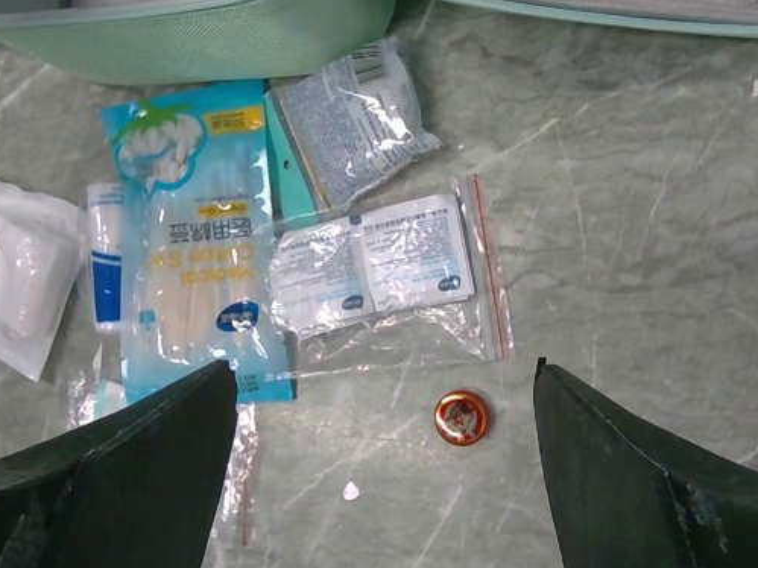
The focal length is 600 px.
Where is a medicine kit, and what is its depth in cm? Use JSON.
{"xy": [114, 11], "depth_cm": 25.8}
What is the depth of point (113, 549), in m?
0.087
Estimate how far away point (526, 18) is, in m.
0.284
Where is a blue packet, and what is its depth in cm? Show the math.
Location: (189, 151)
Edge pixels: (122, 254), (272, 240)
Size in the image = sqrt((272 - 122)**2 + (254 - 240)**2) = 151 px
True size ~ 8.3 cm
Distance = focal length * true size / size in the image = 600 * 8.3 / 151 = 33.0 cm
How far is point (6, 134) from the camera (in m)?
0.390
